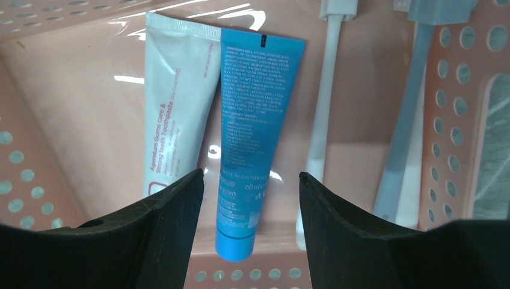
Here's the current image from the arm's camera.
Query: Which object has less sideways clearance from the picture's right border, the blue toothpaste @ (258,115) or the white toothpaste @ (181,102)?
Result: The blue toothpaste.
Query: To approach the blue toothpaste @ (258,115) from the side away from the white toothpaste @ (181,102), do I come in from the left or right, in the camera view?
Result: Right.
Query: What sign is the pink basket @ (445,120)'s horizontal offset from centre if rightward counts as positive, negative or positive?
Result: Positive.
